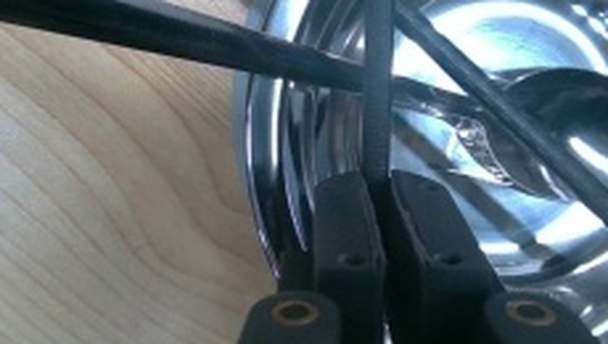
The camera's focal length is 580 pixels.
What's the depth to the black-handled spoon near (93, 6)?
Looks like 9.0 cm.
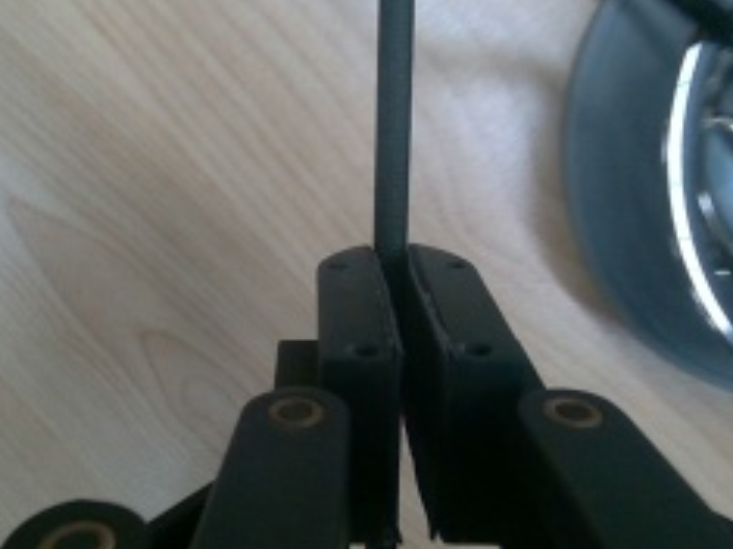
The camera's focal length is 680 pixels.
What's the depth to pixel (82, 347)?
Looks like 20.5 cm.
